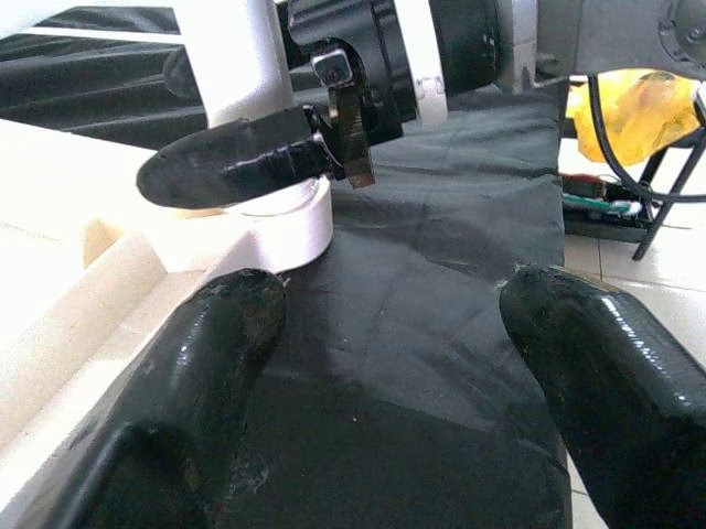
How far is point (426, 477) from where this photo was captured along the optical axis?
0.161m

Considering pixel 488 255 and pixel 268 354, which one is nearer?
pixel 268 354

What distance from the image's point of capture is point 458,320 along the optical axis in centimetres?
21.0

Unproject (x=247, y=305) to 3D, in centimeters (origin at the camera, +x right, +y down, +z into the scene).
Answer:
(-2.0, 0.7, 8.1)

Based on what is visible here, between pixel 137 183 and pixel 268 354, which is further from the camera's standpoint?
pixel 137 183

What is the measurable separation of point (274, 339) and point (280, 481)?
0.097m

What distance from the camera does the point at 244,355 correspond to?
75mm

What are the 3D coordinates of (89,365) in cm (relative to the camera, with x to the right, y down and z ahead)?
(-12.6, 4.6, 21.1)

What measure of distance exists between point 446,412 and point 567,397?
0.355 ft

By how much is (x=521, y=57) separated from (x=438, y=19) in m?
0.028

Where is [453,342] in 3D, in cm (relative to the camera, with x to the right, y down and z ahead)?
(4.3, 3.3, 20.1)

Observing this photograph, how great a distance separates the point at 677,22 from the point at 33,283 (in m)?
0.310

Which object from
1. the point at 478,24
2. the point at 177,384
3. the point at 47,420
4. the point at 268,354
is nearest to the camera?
the point at 177,384

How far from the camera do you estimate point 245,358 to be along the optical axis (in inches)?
2.95

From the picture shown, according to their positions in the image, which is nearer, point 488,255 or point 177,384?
point 177,384

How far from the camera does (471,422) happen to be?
0.570 feet

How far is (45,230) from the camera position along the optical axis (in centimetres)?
27.8

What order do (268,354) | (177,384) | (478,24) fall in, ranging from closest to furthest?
(177,384) < (268,354) < (478,24)

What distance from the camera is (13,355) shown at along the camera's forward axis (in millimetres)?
186

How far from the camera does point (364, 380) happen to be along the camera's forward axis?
7.54 inches

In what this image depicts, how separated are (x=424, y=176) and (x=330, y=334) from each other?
14.3cm

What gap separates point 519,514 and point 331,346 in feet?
0.320

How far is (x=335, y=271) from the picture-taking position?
0.794 ft
